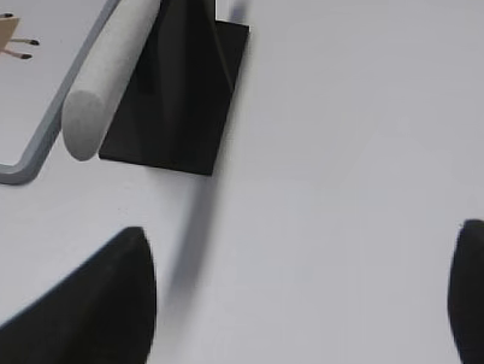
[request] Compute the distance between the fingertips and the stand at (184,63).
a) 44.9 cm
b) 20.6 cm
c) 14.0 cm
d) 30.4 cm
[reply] d) 30.4 cm
